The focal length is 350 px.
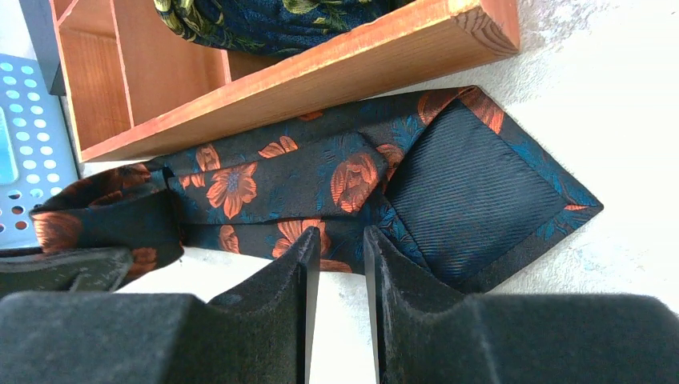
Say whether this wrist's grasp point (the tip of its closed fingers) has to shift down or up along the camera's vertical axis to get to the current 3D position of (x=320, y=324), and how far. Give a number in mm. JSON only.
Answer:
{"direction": "down", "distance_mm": 50}

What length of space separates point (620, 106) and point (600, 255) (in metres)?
0.04

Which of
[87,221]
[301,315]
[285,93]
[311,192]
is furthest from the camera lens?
[87,221]

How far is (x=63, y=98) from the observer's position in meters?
0.37

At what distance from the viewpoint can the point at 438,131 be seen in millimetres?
124

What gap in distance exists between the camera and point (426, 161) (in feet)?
0.42

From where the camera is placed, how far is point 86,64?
229 millimetres

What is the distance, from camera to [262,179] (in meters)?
0.17

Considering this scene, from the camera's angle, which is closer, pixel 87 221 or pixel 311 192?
pixel 311 192

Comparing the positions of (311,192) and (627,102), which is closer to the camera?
(627,102)

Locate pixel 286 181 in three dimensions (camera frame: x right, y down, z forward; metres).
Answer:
(-0.028, -0.008, 0.163)

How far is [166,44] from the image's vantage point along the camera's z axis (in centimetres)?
18.9

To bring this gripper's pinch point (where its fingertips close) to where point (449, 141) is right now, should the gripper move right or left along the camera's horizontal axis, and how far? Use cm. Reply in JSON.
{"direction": "right", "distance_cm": 3.8}

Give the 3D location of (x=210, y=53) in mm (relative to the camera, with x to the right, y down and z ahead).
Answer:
(-79, -84, 201)

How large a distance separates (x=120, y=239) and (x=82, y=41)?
142mm

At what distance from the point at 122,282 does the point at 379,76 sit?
0.614 feet

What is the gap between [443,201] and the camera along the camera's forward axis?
125mm

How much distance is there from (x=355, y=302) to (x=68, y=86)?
228 mm

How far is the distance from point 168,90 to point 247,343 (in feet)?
0.59

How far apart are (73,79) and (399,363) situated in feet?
0.88

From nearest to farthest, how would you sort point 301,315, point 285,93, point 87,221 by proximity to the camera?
point 301,315, point 285,93, point 87,221

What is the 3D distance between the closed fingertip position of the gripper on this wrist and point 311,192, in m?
0.02

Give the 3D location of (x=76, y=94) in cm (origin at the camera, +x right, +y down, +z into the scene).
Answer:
(-17.6, -6.8, 22.4)

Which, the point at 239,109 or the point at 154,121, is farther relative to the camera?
the point at 154,121

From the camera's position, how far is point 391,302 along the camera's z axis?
0.08 meters

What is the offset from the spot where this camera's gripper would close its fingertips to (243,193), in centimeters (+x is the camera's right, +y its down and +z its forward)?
(-5.2, -1.8, 3.1)

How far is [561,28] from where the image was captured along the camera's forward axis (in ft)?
0.34
